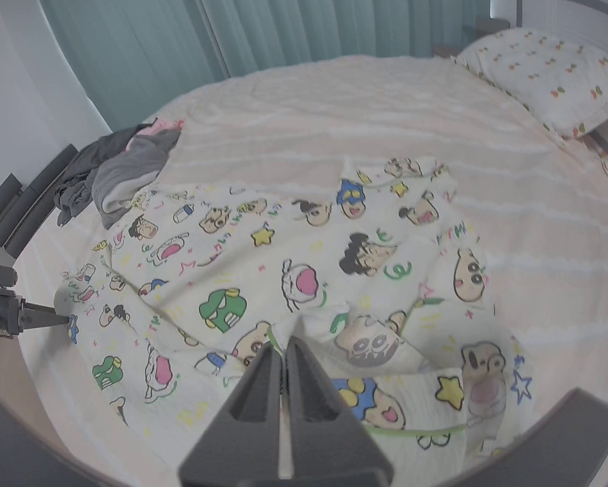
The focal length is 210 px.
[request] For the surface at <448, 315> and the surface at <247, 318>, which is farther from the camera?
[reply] The surface at <247, 318>.
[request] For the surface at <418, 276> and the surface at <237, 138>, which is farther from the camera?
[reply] The surface at <237, 138>.
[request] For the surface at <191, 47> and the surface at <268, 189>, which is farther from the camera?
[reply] The surface at <191, 47>.
